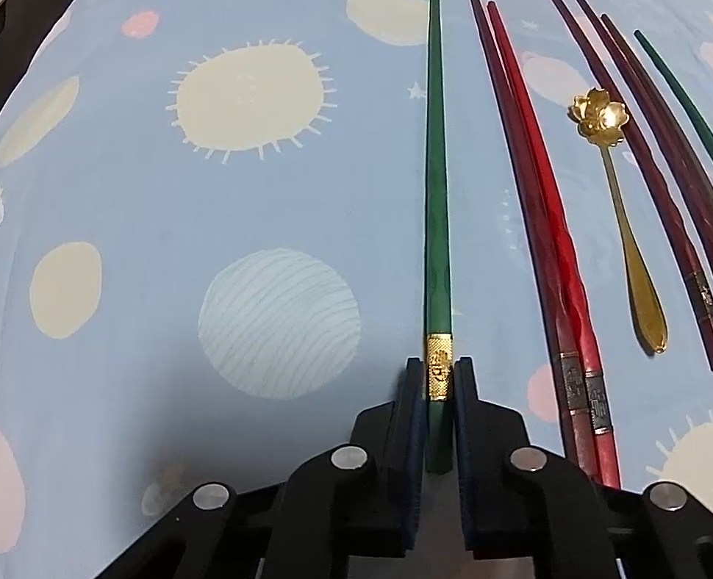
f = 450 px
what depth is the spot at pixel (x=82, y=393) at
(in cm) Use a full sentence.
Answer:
The depth of the spot at pixel (x=82, y=393) is 12.2 centimeters.
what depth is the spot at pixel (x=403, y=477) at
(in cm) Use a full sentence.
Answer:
The depth of the spot at pixel (x=403, y=477) is 7.6 centimeters.
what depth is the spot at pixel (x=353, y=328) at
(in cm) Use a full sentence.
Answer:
The depth of the spot at pixel (x=353, y=328) is 13.3 centimeters.
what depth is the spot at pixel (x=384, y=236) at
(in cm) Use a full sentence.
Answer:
The depth of the spot at pixel (x=384, y=236) is 14.6 centimeters.
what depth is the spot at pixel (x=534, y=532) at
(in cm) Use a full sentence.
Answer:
The depth of the spot at pixel (x=534, y=532) is 6.2 centimeters.
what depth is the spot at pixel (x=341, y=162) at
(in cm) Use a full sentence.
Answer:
The depth of the spot at pixel (x=341, y=162) is 15.7 centimeters.
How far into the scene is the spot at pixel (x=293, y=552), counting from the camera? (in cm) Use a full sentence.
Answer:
The z-distance from the camera to the spot at pixel (x=293, y=552) is 5.8 centimeters.
